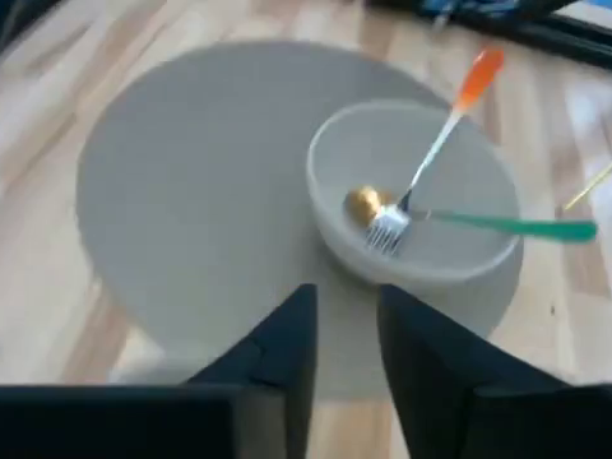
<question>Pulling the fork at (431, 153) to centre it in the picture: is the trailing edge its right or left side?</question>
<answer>right</answer>
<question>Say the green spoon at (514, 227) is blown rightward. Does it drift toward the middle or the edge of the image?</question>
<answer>the edge</answer>
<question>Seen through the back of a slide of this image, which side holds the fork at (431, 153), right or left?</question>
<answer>left</answer>
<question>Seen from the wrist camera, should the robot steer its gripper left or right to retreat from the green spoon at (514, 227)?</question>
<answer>left</answer>
